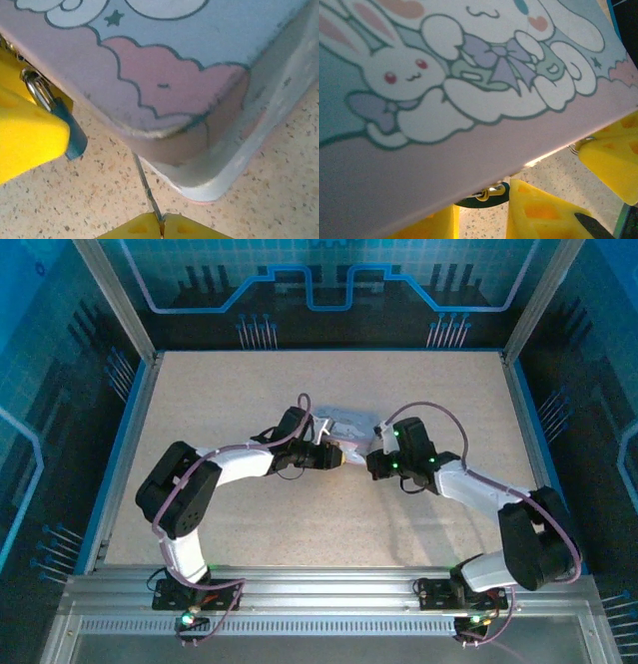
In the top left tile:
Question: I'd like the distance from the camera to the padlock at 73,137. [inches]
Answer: 5.2 in from the camera.

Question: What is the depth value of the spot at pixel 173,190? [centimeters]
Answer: Somewhere near 17.5 cm.

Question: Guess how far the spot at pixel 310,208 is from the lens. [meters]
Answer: Its depth is about 0.146 m.

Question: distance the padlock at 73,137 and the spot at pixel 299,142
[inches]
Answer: Roughly 4.5 in in a straight line.

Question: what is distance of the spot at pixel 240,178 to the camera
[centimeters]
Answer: About 16.2 cm.

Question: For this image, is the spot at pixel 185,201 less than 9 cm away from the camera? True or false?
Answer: False.

